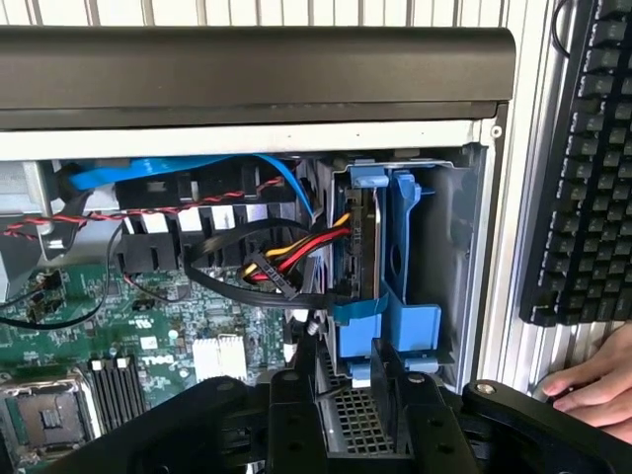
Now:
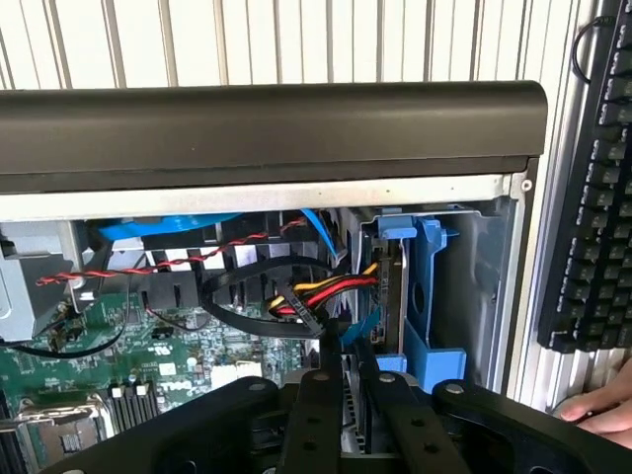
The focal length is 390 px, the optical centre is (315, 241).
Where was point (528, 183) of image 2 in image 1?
[498, 129]
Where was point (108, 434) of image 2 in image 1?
[89, 410]
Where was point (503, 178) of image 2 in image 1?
[473, 124]
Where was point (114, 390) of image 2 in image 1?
[94, 362]
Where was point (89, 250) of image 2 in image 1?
[59, 200]
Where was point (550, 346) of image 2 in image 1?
[531, 320]
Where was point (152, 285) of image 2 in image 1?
[129, 248]
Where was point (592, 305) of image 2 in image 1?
[573, 278]
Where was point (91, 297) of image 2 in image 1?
[60, 245]
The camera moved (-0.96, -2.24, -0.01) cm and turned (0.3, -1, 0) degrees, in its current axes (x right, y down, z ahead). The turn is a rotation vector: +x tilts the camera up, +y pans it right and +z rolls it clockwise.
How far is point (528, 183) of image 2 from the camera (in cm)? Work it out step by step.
In image 1: (498, 129)
Lens distortion: small
With the camera's turn undone = (498, 129) rotated by (-0.3, 1, 0) degrees = (506, 130)
Disparity in y = 130 − 183 = -53 px
Pixels from centre = 130 − 241 = -111 px
Depth = (focal length × move down − pixels from centre × move ahead) / disparity = (390 × (-2.24) − (-111) × (-0.01)) / (-53) = (-873.6 − 1.11) / (-53) = -874.71 / (-53) = 16.5 cm
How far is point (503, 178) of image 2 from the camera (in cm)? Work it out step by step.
In image 1: (473, 124)
Lens distortion: small
With the camera's turn undone = (473, 124) rotated by (-0.3, 1, 0) degrees = (481, 125)
Disparity in y = 125 − 178 = -53 px
Pixels from centre = 125 − 241 = -116 px
Depth = (focal length × move down − pixels from centre × move ahead) / disparity = (390 × (-2.24) − (-116) × (-0.01)) / (-53) = (-873.6 − 1.16) / (-53) = -874.76 / (-53) = 16.5 cm
